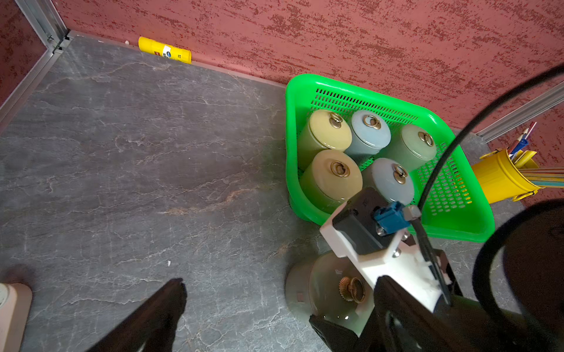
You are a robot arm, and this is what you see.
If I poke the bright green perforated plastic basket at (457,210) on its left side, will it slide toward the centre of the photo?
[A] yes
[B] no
B
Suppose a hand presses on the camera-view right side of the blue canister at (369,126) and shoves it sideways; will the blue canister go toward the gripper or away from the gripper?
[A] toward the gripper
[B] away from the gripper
A
